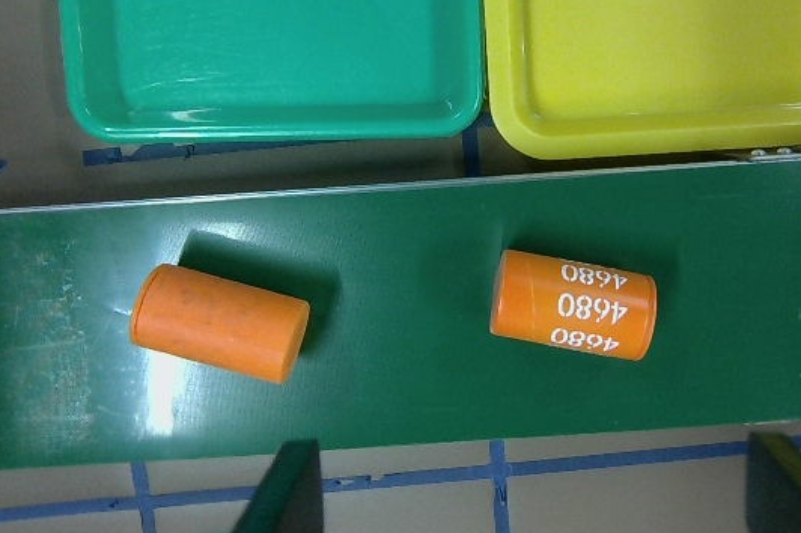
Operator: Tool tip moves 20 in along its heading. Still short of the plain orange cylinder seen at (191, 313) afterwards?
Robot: No
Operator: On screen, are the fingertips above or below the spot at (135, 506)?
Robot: Above.
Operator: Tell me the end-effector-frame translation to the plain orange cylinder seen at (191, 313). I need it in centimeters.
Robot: 16.5 cm to the left, 2.6 cm down, 21.1 cm forward.
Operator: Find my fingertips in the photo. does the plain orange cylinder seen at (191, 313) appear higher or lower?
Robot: Higher.
